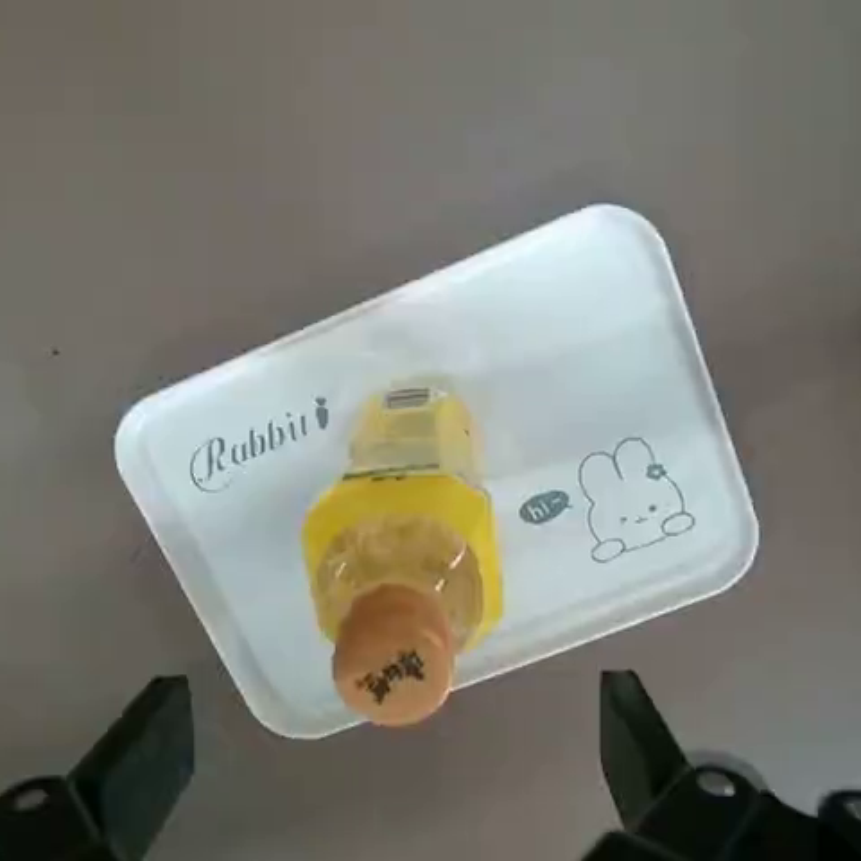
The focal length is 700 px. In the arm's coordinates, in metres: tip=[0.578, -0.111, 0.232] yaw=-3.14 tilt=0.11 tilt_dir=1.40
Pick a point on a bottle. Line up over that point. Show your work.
Bottle: at (399, 542)
Spot straight below the gripper: (404, 655)
Gap right in the picture: about -0.004 m
Gap up in the picture: about 0.017 m
Picture right, in the arm's axes = (cos(yaw), sin(yaw)) = (cos(-3.14), sin(-3.14)) = (-1.000, -0.002)
Picture up, in the arm's axes = (-sin(yaw), cos(yaw)) = (0.002, -1.000)
Move = gap right * picture right + gap up * picture up = -0.004 * (-1.000, -0.002) + 0.017 * (0.002, -1.000) = (0.004, -0.017) m
Target = tip + move = (0.578, -0.111) + (0.004, -0.017) = (0.582, -0.128) m
Distance to move = sqrt(0.004^2 + (-0.017)^2) = 0.017 m
Lined up before moving (within 0.02 m)? 0.017 < 0.02, so yes
